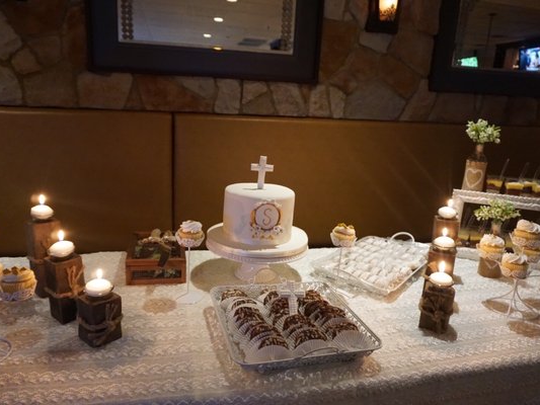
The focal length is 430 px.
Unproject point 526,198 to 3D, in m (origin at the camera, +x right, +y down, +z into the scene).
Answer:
(0.87, -0.01, 1.48)

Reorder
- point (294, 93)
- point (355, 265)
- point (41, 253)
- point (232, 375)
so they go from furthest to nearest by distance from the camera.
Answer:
point (294, 93) > point (355, 265) > point (41, 253) > point (232, 375)

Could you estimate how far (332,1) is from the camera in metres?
1.57

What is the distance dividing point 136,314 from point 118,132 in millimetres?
663

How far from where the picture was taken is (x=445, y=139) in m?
1.77

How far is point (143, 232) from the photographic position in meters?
1.38

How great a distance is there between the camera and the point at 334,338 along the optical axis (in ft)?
3.13

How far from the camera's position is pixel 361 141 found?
66.0 inches

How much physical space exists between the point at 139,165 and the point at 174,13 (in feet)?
1.74

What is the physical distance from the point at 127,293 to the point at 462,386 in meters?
0.86

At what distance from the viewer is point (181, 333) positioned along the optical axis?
999 millimetres

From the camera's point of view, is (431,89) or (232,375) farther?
(431,89)

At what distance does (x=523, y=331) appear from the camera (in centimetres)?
111

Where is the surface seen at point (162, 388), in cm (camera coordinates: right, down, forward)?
(-20, 35, 82)

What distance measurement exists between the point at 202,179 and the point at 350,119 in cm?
62

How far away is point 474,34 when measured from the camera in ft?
5.79

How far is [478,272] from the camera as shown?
4.73ft

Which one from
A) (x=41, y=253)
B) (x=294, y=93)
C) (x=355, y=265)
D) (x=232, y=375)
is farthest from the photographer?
(x=294, y=93)

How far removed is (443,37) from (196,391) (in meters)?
1.57

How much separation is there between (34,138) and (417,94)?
143cm

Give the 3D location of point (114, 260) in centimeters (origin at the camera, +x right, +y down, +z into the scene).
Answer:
(-51, 19, 141)

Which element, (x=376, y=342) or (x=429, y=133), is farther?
(x=429, y=133)

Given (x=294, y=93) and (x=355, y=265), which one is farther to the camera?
(x=294, y=93)
